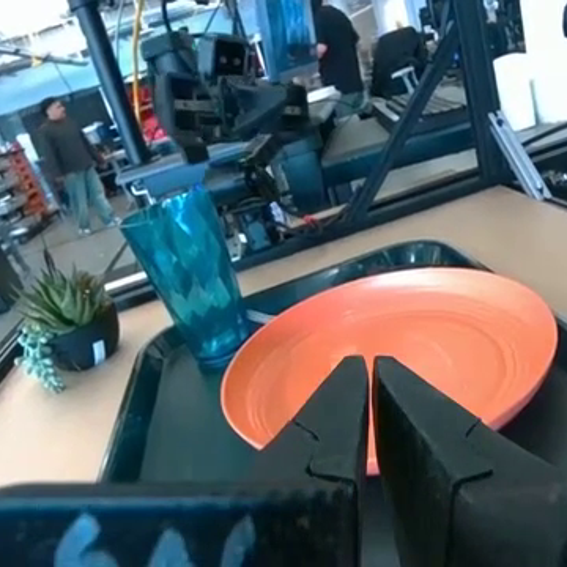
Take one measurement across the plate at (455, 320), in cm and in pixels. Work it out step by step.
True span ≈ 26.0 cm
Opposite edges: (229, 367), (557, 339)
Apparent span = √((557 − 229)² + (367 − 339)²) = 329 px
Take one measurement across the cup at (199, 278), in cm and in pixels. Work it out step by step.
True span ≈ 8.0 cm
Opposite edges: (161, 299), (230, 262)
Apparent span = √((230 − 161)² + (299 − 262)²) = 78 px
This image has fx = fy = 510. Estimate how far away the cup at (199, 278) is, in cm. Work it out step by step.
Distance = focal length × true span / apparent span = 510 × 8.0 / 78 = 52.3 cm
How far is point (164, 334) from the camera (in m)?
0.607
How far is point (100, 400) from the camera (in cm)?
55.2
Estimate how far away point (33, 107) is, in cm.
492.2
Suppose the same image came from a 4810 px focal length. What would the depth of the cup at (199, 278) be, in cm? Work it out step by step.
Distance = focal length × true span / apparent span = 4810 × 8.0 / 78 = 493.3 cm
